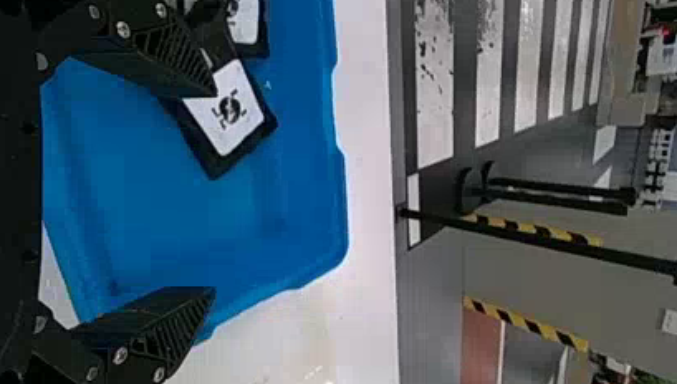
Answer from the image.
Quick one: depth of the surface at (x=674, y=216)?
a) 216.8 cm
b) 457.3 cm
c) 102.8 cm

a

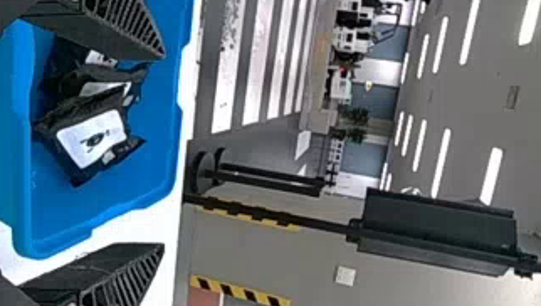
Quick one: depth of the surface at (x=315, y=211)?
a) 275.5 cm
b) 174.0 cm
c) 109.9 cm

a

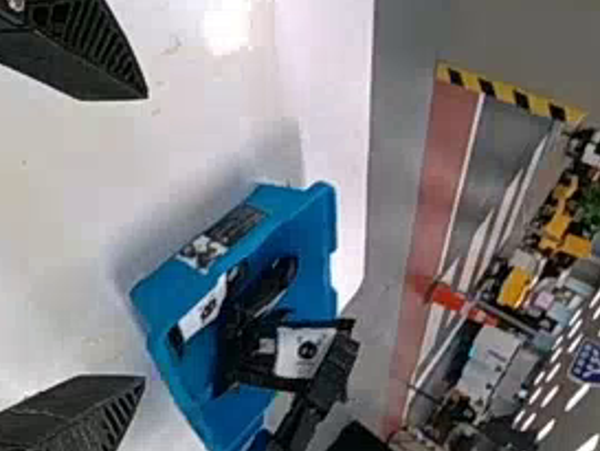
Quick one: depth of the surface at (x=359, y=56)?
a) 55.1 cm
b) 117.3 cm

a

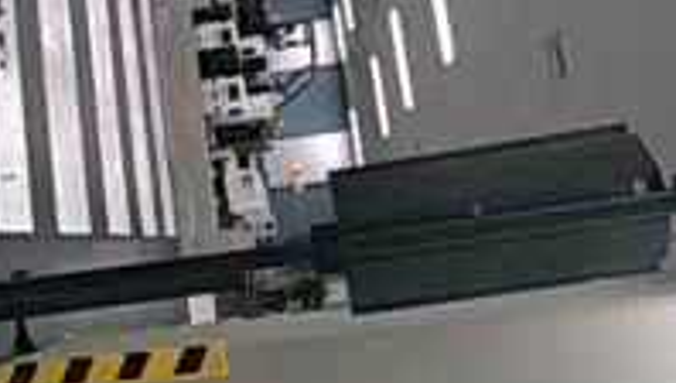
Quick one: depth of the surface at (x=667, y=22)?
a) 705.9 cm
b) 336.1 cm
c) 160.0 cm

b

